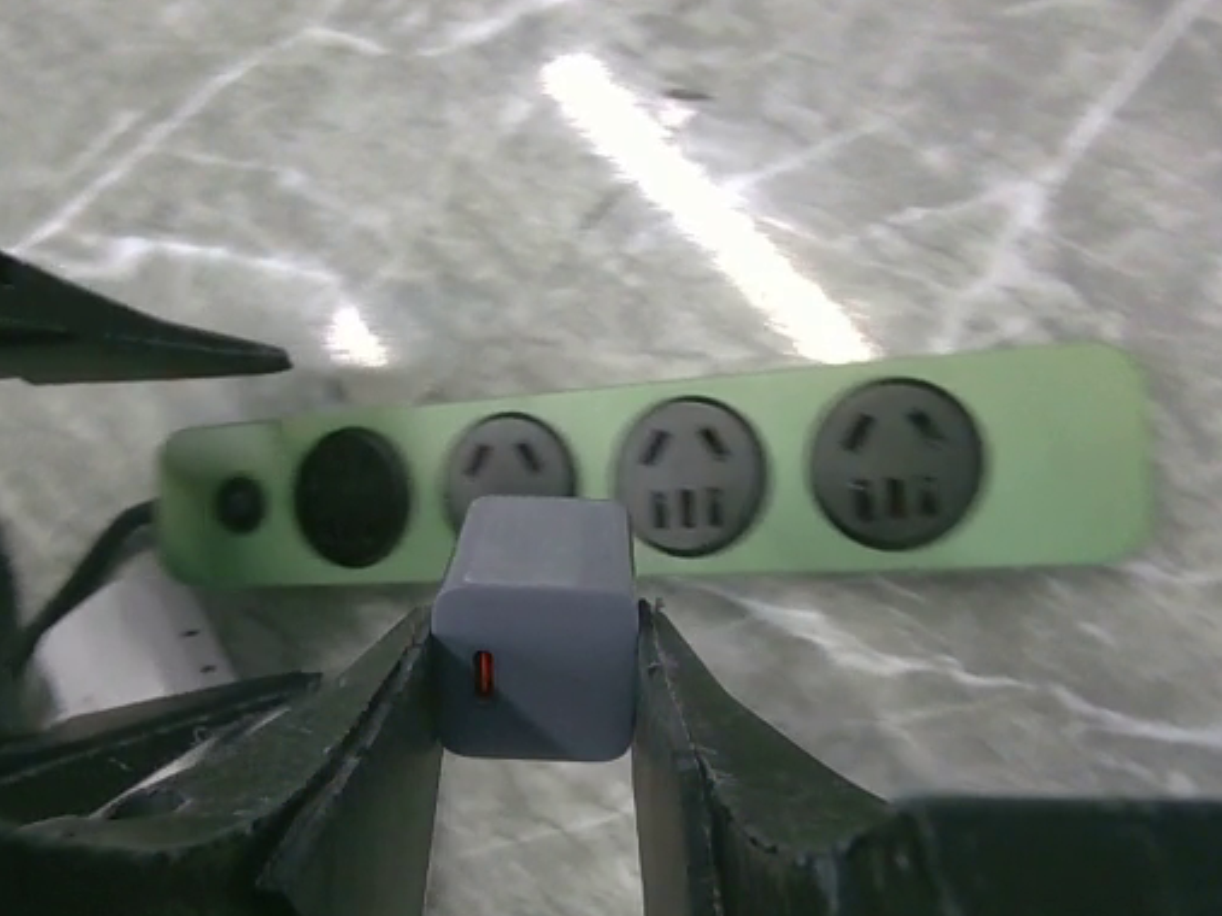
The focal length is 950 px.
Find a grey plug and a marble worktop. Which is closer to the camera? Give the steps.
Grey plug: at (536, 627), depth ~ 12.8 cm
Marble worktop: at (866, 133), depth ~ 23.1 cm
Depths: 12.8 < 23.1
Closer to the camera: grey plug
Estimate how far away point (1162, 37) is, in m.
0.209
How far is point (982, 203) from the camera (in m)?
0.222
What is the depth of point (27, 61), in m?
0.328
